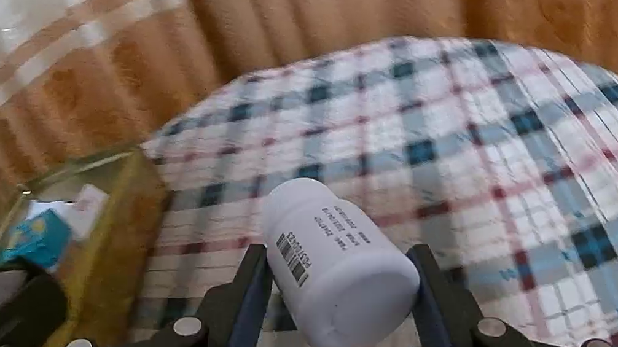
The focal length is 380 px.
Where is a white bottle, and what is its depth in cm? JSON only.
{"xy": [338, 268], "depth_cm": 8.6}
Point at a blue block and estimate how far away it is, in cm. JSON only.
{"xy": [40, 237], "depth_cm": 23.9}
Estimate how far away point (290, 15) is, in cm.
42.7
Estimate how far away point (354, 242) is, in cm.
9.3
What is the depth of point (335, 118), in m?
0.319
